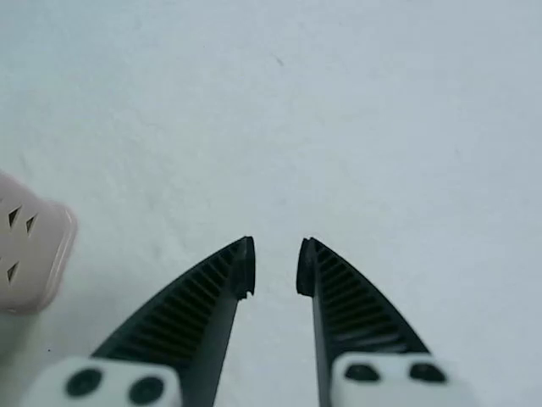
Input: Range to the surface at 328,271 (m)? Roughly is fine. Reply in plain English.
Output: Looking through the camera, the surface at 328,271 is about 0.12 meters away.
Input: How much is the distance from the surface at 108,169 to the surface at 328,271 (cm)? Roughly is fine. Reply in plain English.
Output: In the real scene, the surface at 108,169 and the surface at 328,271 are separated by 22 centimeters, point to point.
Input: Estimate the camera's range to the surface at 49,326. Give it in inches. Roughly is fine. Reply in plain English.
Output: The camera sees the surface at 49,326 at a depth of 9 inches.
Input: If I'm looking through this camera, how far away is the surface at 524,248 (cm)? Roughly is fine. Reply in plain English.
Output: The surface at 524,248 is at a depth of 28 centimeters.
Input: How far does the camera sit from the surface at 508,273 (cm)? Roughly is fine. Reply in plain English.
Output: Relative to the camera, the surface at 508,273 sits at a depth of 27 centimeters.
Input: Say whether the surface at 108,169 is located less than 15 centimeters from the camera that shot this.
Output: no
